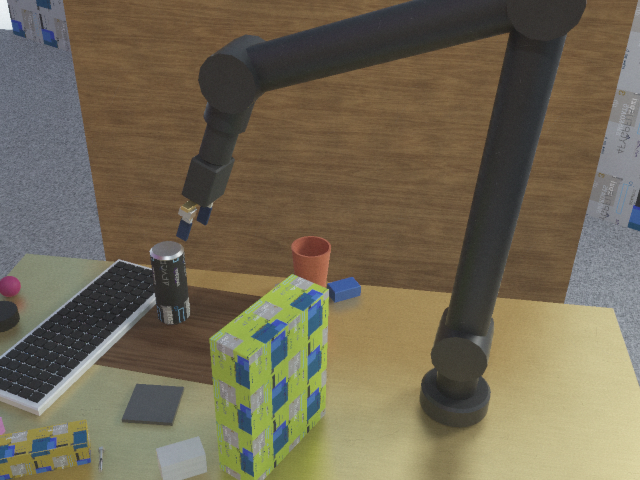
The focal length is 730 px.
**Question:** 20 inches — is the keyboard at (x=75, y=337) closer than that to the camera? True or false?
**Answer:** False

**Question:** From where this photo was taken, how far away is the tile at (x=153, y=404) (inches)?
**Answer:** 41 inches

**Question:** If you measured from the camera, would the spot at pixel (x=391, y=136) or the ball at (x=9, y=286) be closer?
**Answer:** The ball at (x=9, y=286)

**Question:** Let me know the depth of the box at (x=270, y=377). (Unit: inches)
**Answer:** 34 inches

**Question:** Could you estimate how far the spot at pixel (x=308, y=394) is from the camera (inches)?
**Answer:** 38 inches

**Question:** Is the gap between the camera and the spot at pixel (x=228, y=105) smaller than 20 inches? True or false?
**Answer:** False

